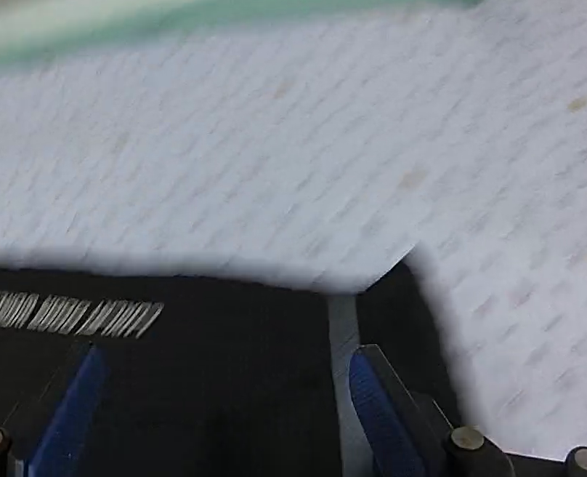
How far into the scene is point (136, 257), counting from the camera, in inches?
15.3 in.
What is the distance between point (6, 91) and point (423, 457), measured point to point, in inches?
Somewhere around 30.4 in.
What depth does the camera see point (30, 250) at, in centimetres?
39.2 cm from the camera.
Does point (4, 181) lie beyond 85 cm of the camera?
No.
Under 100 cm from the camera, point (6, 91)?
Yes.
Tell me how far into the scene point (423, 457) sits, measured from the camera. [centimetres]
I'd estimate 7.5 cm.
